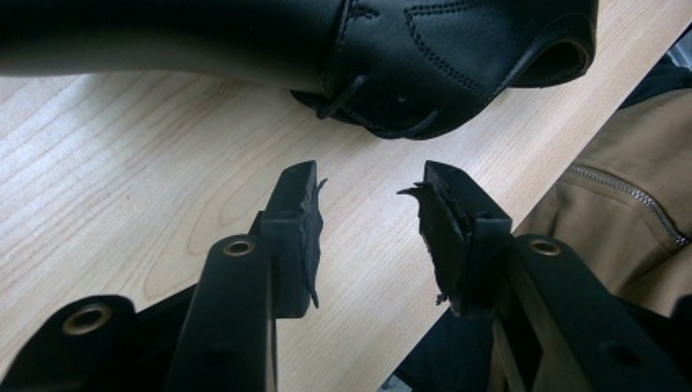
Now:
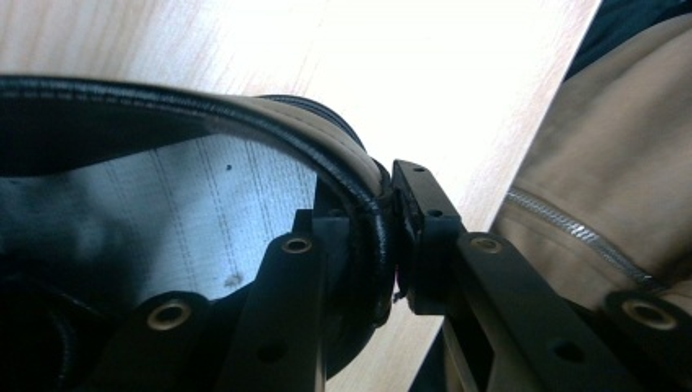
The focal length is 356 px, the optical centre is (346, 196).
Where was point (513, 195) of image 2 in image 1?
[585, 165]
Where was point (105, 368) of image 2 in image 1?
on the gripper
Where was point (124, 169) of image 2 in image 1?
out of view
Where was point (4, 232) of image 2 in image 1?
out of view
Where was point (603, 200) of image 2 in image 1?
[656, 176]
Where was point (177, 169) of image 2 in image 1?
out of view
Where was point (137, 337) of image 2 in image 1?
on the gripper
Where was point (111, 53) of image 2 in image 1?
out of view
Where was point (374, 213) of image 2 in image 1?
moved
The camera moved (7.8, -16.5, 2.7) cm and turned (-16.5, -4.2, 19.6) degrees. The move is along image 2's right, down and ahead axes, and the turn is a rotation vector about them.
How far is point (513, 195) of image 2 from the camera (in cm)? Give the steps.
In image 1: (585, 165)
Lens distortion: small
Corrected for the turn = (585, 165) rotated by (16.5, 4.2, -19.6) degrees = (606, -48)
Parallax in y = -48 - 195 = -243 px
Pixels from centre = -48 - 196 = -244 px
Depth = (focal length * move down - pixels from centre * move ahead) / parallax = (356 * (-16.5) - (-244) * 2.7) / (-243) = (-5874 - (-658.8)) / (-243) = -5215.2 / (-243) = 21.5 cm
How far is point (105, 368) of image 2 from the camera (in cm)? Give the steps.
In image 1: it moves with the camera, so can't triangulate
Depth by eye ~ 5.0 cm
